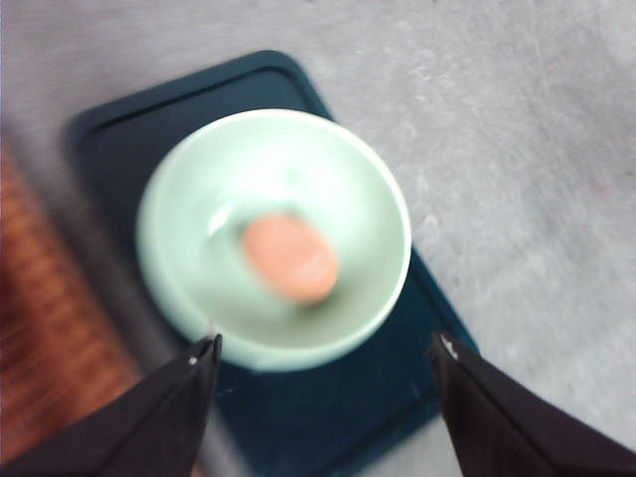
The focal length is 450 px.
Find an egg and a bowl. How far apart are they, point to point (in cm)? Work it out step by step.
Egg: at (294, 260), depth ≈ 27.6 cm
Bowl: at (252, 164), depth ≈ 27.1 cm
Gap across the image ≈ 6.3 cm
Depth gap = 27.6 − 27.1 = 0.5 cm
Straight-line distance = √(gap across the image² + depth gap²) = √(6.3² + 0.5²) = 6.3 cm
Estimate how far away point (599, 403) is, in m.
0.321
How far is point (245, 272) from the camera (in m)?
0.280
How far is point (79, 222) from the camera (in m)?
0.265
